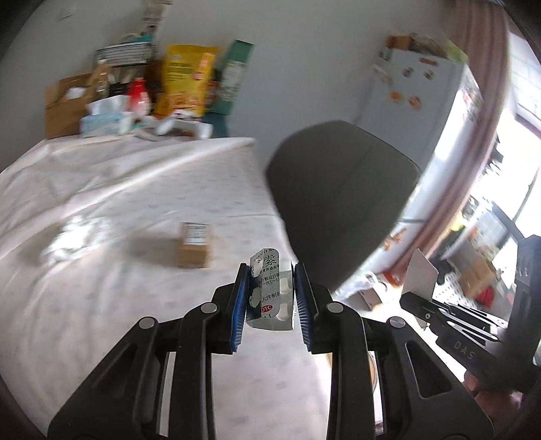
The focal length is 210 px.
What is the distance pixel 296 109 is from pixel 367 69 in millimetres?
493

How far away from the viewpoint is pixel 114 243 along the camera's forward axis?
0.621ft

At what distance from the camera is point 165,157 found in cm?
33.8

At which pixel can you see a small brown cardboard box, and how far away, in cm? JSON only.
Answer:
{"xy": [194, 246], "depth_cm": 19.5}

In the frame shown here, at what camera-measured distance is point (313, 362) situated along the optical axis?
0.158 meters

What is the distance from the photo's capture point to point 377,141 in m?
0.510

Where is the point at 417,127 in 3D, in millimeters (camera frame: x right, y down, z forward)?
(663, -402, 702)

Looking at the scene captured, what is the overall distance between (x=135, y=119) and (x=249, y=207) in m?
0.475

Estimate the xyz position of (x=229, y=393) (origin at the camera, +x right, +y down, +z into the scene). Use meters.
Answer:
(-0.032, 0.139, 0.118)

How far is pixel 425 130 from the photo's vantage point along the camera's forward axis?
668 millimetres

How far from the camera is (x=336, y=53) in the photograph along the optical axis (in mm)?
773

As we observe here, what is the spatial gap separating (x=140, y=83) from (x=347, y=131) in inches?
26.35

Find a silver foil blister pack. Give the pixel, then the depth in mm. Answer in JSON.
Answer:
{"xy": [269, 291], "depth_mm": 98}

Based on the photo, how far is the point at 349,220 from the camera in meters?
0.468

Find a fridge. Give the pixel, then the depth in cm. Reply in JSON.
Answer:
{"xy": [415, 91], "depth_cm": 66.2}

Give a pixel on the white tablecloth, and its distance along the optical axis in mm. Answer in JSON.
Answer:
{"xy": [119, 189], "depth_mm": 254}

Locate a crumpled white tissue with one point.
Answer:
(76, 235)

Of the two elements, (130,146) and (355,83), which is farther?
(355,83)

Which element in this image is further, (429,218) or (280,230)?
(429,218)

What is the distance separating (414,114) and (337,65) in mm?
452

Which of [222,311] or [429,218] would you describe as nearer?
[222,311]

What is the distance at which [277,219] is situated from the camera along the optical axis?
32.8 centimetres
